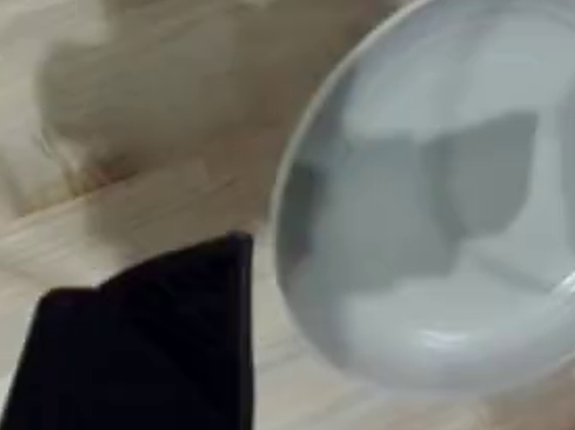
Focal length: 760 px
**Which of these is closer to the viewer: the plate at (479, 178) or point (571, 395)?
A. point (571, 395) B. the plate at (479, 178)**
B

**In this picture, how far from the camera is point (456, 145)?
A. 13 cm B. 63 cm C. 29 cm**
C

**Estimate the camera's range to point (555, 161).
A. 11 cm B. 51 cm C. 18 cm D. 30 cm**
D

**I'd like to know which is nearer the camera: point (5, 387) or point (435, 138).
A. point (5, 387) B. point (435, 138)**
B

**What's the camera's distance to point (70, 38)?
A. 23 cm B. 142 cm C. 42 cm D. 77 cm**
C

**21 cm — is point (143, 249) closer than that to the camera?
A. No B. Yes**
A

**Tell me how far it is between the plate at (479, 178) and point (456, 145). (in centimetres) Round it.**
2 cm

